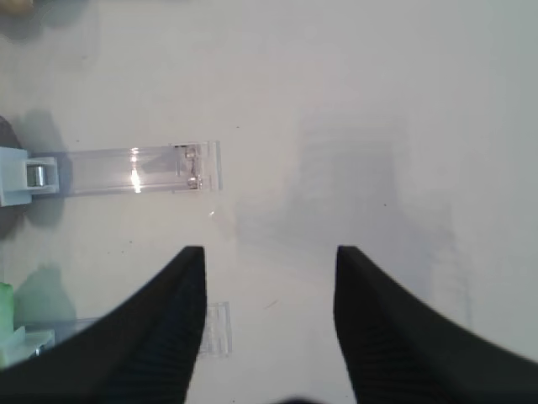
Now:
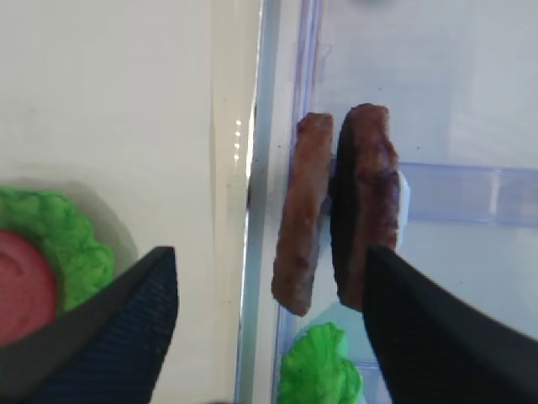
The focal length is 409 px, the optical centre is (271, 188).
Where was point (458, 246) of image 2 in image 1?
[122, 212]
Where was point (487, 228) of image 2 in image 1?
[142, 196]
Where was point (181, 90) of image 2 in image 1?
out of view
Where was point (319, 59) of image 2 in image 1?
out of view
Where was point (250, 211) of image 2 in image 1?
out of view
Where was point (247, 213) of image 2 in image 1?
out of view
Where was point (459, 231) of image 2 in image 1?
[120, 201]
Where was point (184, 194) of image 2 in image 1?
out of view
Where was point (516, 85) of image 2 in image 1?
[140, 88]
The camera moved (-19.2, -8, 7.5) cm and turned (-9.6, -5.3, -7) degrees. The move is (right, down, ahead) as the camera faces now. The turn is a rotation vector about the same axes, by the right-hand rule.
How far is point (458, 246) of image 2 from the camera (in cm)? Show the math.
In image 1: (122, 212)
Lens distortion: small
Corrected for the turn = (122, 212) rotated by (9.6, 5.3, 7) degrees = (165, 128)
Disparity in x = 165 − 458 = -293 px
Pixels from centre = 165 − 271 = -106 px
Depth = (focal length × move right − pixels from centre × move ahead) / disparity = (409 × (-19.2) − (-106) × 7.5) / (-293) = (-7852.8 − (-795)) / (-293) = -7057.8 / (-293) = 24.1 cm
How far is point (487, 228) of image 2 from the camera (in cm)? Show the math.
In image 1: (142, 196)
Lens distortion: small
Corrected for the turn = (142, 196) rotated by (9.6, 5.3, 7) degrees = (185, 114)
Disparity in x = 185 − 487 = -302 px
Pixels from centre = 185 − 271 = -86 px
Depth = (focal length × move right − pixels from centre × move ahead) / disparity = (409 × (-19.2) − (-86) × 7.5) / (-302) = (-7852.8 − (-645)) / (-302) = -7207.8 / (-302) = 23.9 cm
